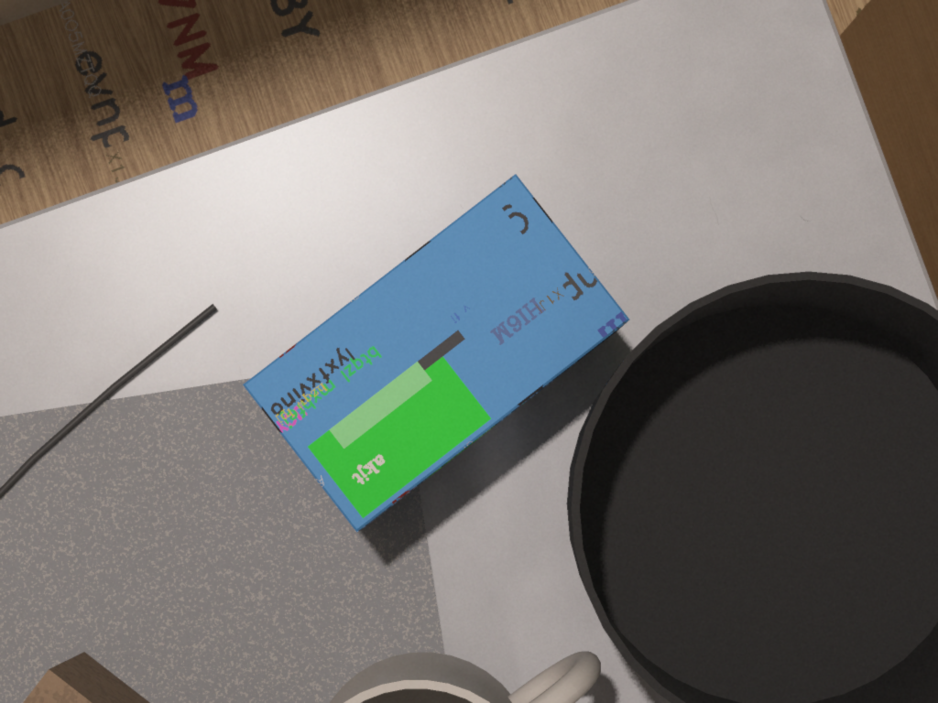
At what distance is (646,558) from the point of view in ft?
2.894

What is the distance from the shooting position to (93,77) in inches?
62.02

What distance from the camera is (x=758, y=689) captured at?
87.9 cm

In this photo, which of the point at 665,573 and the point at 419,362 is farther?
the point at 665,573

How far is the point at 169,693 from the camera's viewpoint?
0.882m

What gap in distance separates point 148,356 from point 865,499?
29.0cm

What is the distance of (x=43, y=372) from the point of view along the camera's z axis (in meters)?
0.890

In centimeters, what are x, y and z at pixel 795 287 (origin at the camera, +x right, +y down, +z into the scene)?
(12.1, -2.4, 82.3)

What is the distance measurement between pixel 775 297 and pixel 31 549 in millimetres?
310

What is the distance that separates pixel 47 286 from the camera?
35.10 inches

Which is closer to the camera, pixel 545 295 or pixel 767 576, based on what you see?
pixel 545 295

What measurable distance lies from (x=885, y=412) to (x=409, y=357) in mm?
201

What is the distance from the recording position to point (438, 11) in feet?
5.176

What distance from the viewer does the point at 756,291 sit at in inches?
32.34

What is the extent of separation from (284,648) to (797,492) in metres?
0.213

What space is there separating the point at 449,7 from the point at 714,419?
2.469ft

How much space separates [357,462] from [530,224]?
4.25 inches

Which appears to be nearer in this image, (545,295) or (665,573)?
(545,295)

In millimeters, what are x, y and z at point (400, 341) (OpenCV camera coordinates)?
(-25, -4, 816)

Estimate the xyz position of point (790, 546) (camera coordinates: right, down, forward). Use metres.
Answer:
(0.127, 0.078, 0.882)

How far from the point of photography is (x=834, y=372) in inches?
34.87
